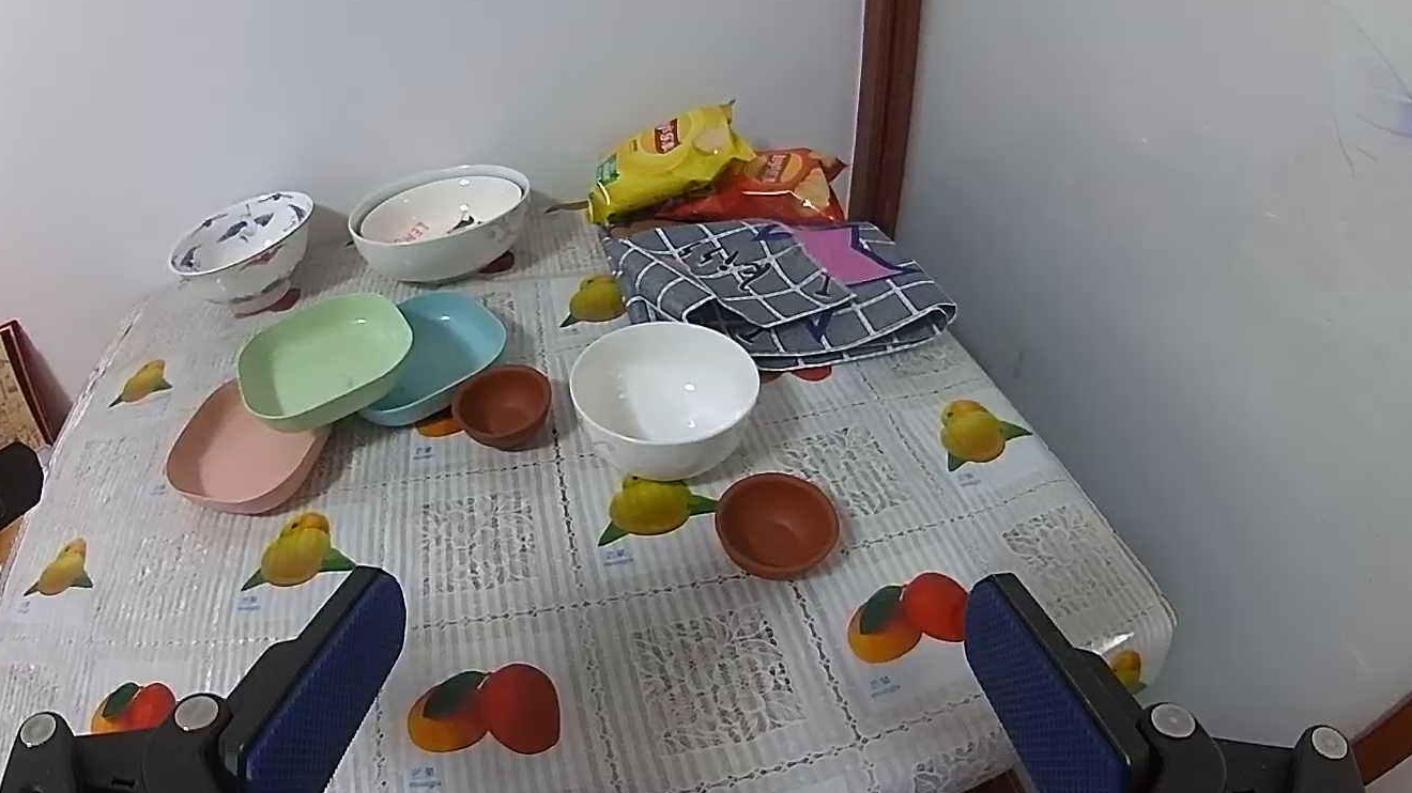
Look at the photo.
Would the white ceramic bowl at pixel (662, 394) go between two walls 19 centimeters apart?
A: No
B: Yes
B
